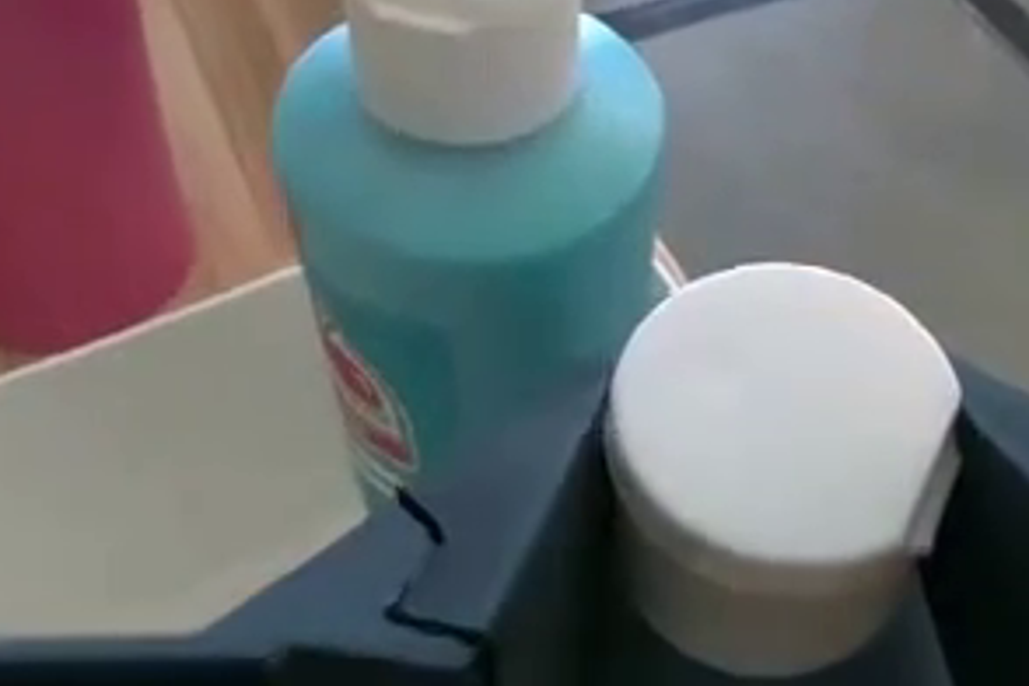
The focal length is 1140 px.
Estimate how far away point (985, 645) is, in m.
0.089
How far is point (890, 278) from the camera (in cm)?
141.7
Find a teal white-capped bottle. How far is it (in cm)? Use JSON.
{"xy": [474, 103], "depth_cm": 12.7}
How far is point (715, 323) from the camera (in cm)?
9.3
